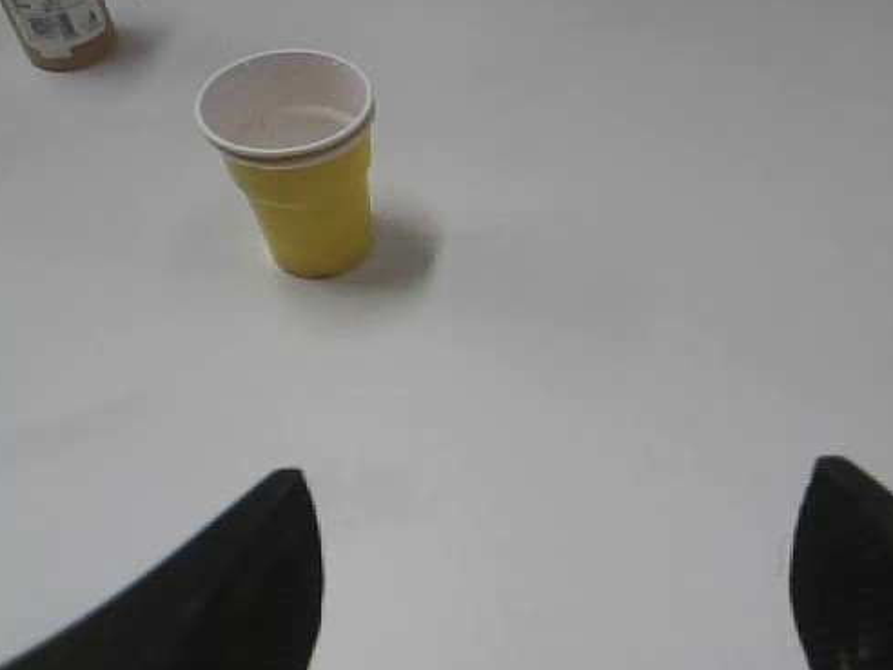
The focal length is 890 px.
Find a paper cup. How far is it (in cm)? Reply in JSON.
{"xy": [287, 113], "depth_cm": 40.5}
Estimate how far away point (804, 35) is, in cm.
55.3
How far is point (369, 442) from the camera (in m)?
0.365
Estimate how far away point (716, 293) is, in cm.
42.1
